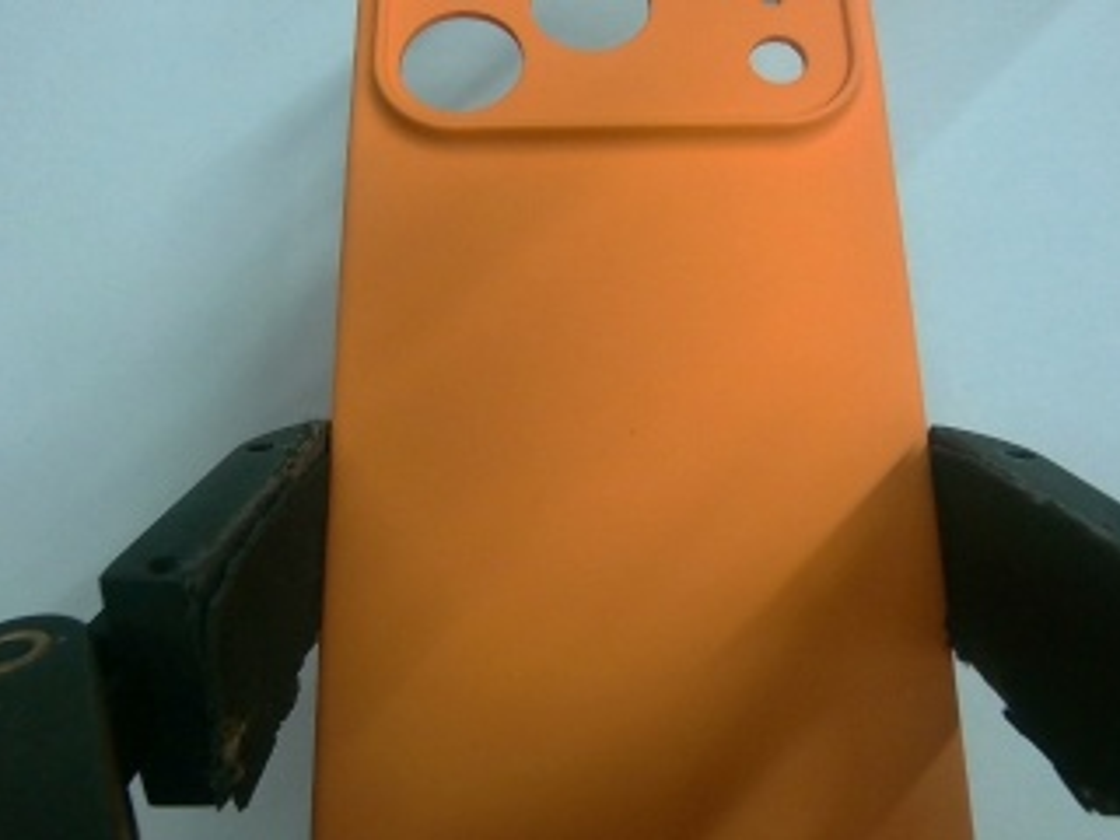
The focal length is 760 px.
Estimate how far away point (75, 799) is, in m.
0.046
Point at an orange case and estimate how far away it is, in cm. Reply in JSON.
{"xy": [638, 659], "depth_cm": 8.1}
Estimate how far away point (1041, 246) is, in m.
0.160
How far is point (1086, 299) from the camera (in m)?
0.158
